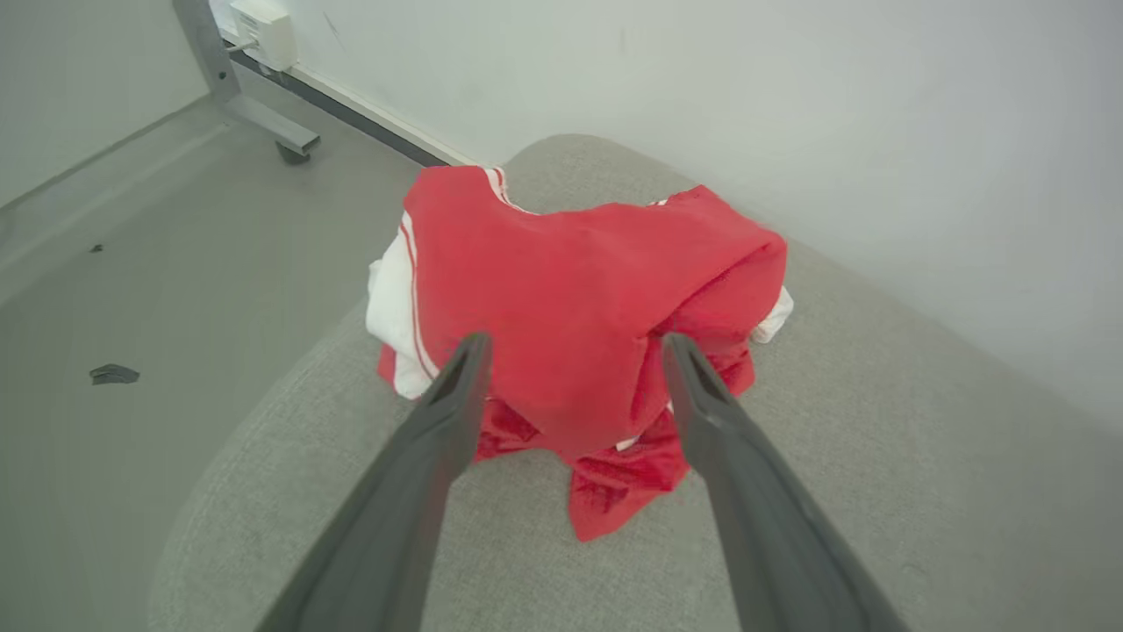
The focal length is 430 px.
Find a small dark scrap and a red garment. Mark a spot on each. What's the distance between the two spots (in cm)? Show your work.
Small dark scrap: pixel (115, 375), depth ≈ 51.0 cm
Red garment: pixel (570, 306), depth ≈ 17.8 cm
Offset in the image plane ≈ 55.9 cm
Depth offset = 51.0 - 17.8 = 33.2 cm
Straight-line distance = √(offset in the image plane² + depth offset²) = √(55.9² + 33.2²) = 65.0 cm
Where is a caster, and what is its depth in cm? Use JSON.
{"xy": [293, 154], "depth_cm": 73.6}
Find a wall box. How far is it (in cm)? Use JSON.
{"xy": [264, 32], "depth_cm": 69.9}
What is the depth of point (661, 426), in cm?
23.1
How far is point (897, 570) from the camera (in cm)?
24.6
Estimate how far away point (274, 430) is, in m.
0.237
